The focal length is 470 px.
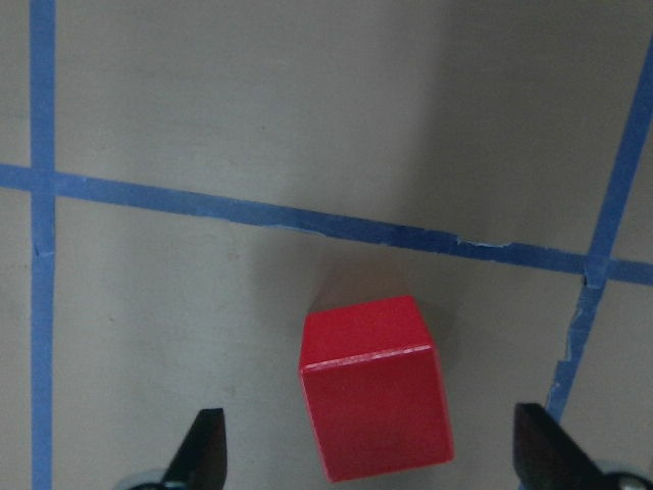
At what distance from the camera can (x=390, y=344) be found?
0.156 metres

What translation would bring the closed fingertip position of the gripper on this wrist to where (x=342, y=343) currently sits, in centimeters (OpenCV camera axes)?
(-0.8, -2.4, 0.3)

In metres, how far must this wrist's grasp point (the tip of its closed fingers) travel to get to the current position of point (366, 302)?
0.047

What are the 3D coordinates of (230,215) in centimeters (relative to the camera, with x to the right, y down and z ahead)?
(-3.9, -1.1, 18.3)

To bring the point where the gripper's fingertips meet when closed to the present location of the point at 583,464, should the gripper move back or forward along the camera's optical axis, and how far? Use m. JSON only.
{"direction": "back", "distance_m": 0.054}

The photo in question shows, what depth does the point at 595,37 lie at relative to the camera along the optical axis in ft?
0.540

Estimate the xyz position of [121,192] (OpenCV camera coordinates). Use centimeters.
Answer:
(-8.0, -2.0, 18.1)

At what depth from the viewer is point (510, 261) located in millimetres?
188

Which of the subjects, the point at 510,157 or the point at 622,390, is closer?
the point at 510,157

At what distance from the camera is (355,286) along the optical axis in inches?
7.51

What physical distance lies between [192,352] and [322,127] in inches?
4.24

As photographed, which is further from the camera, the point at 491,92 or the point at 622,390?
the point at 622,390

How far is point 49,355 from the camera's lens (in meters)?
0.201

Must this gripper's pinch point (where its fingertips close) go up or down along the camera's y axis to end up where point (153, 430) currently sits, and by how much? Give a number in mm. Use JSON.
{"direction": "down", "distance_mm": 24}

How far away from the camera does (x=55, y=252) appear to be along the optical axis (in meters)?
0.188

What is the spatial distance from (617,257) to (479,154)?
7.1 centimetres

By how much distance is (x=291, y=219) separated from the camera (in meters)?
0.183

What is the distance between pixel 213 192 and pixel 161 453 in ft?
0.403

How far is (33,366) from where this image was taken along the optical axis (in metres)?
0.203

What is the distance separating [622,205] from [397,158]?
0.089 metres

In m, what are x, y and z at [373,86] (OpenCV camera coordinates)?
(0.015, -0.057, 0.170)

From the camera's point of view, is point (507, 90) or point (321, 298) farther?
point (321, 298)

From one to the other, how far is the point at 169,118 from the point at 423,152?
95 millimetres

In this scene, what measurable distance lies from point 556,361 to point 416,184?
9.8 centimetres

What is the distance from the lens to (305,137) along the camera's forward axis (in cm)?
17.5
